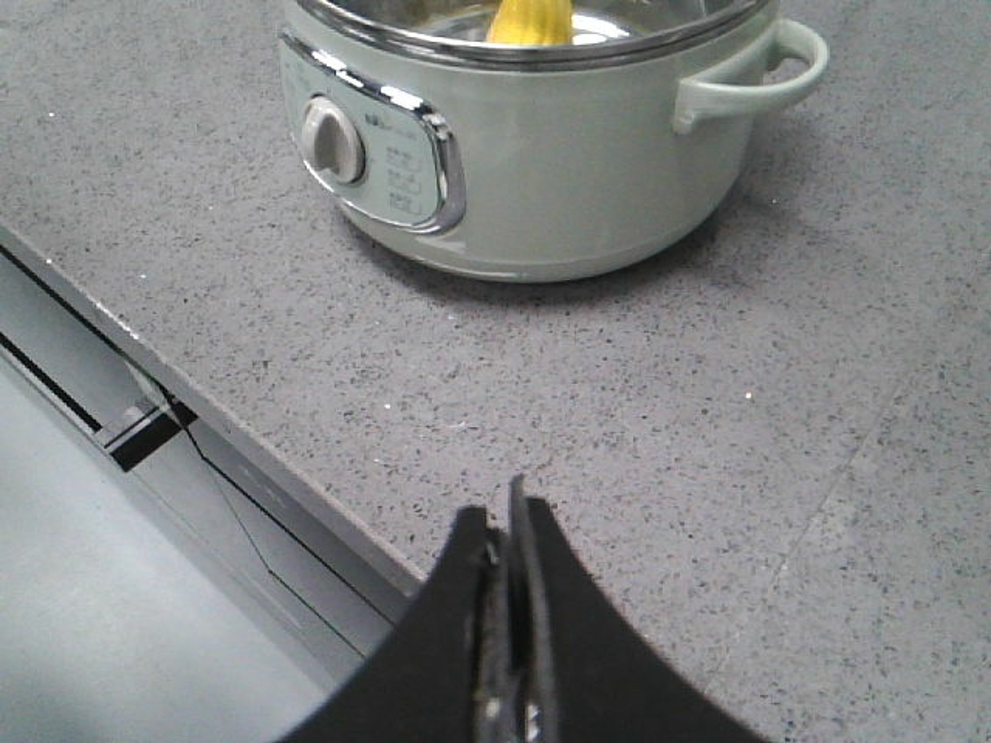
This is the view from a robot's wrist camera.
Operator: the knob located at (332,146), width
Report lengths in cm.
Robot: Approximately 3.9 cm
